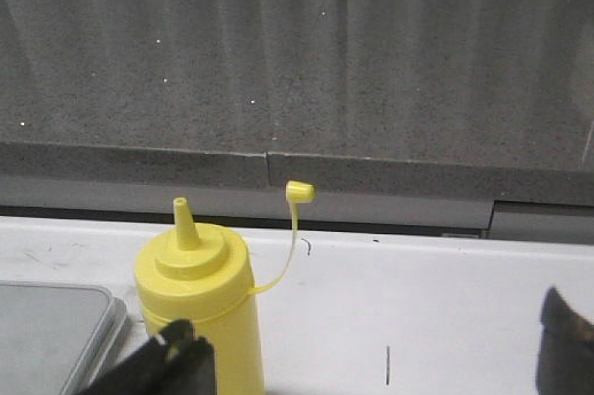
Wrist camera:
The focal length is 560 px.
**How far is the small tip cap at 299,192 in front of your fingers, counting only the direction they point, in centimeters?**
15.0cm

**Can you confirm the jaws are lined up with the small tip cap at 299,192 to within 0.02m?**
no

